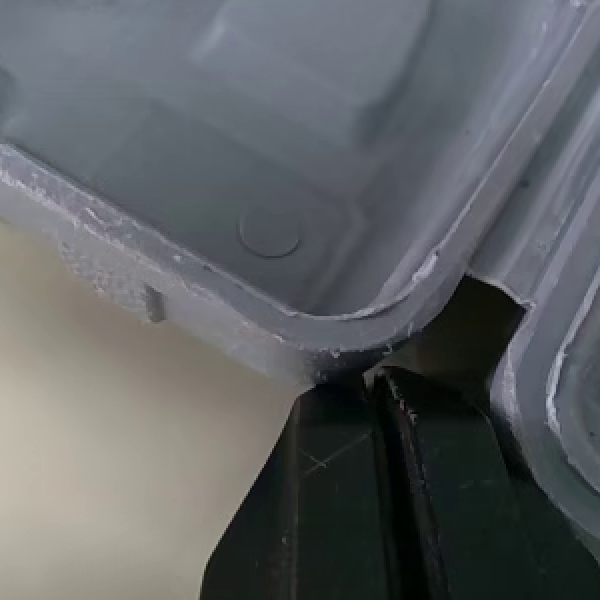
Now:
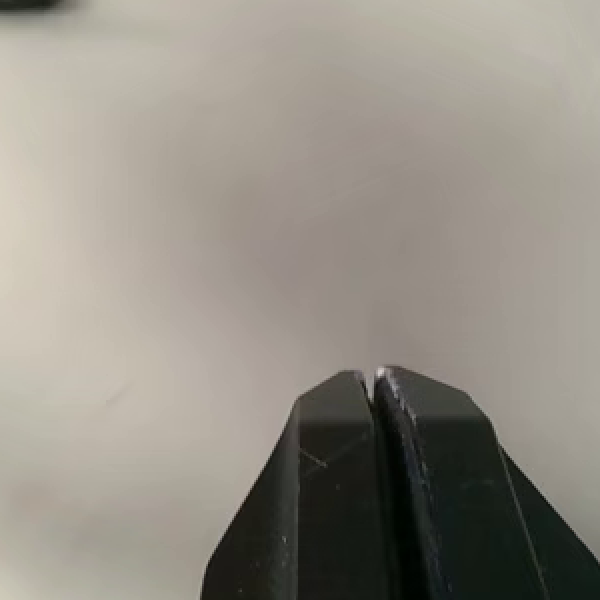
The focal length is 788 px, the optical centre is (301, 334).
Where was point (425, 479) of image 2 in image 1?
on the gripper
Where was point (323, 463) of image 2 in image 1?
on the gripper
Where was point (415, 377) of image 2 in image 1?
on the gripper
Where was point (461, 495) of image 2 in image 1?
on the gripper
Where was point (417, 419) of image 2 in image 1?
on the gripper
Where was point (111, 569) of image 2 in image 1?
out of view
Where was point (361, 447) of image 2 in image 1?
on the gripper
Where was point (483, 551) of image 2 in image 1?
on the gripper
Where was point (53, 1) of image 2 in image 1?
out of view
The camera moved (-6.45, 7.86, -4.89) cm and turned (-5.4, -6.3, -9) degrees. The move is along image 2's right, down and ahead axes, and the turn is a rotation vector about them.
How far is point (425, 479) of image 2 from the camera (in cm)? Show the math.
Same point in image 1: it moves with the camera, so can't triangulate
Depth by eye ≈ 6.8 cm
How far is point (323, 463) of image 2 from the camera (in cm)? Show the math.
Same point in image 1: it moves with the camera, so can't triangulate
Depth by eye ≈ 7.0 cm
